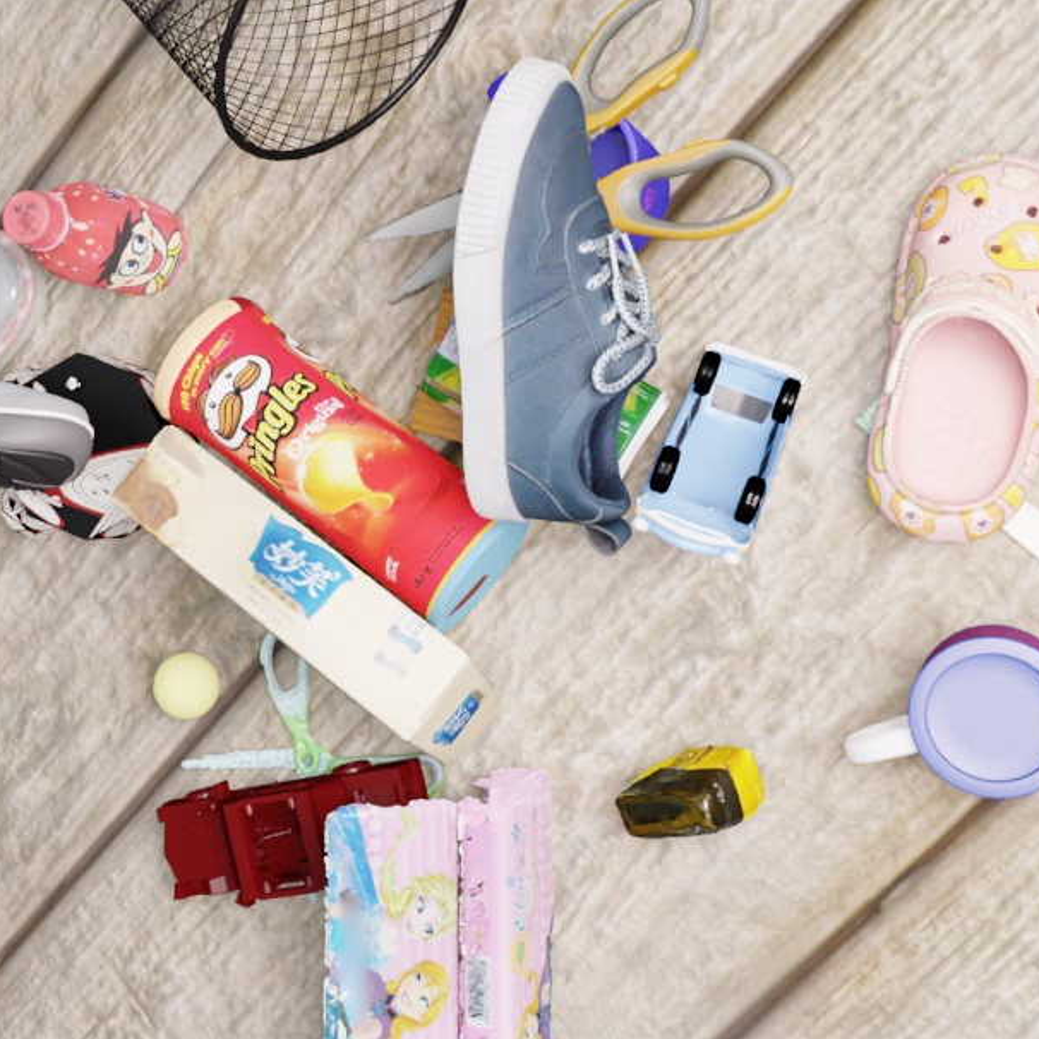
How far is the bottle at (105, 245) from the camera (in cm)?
93.0
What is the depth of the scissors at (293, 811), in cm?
93.9
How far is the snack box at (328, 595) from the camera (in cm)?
85.7
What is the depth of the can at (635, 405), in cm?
84.5
